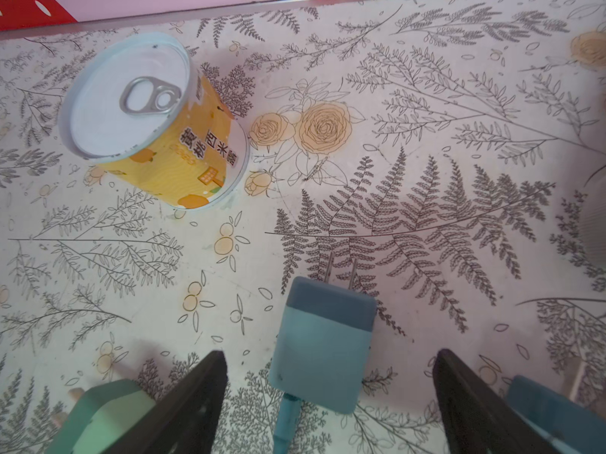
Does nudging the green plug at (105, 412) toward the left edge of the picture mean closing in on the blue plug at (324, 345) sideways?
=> no
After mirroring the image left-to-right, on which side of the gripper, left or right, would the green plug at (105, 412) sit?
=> right
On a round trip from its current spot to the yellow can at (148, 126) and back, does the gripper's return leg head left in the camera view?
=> no
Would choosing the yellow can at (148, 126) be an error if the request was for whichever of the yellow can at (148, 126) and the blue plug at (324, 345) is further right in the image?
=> yes
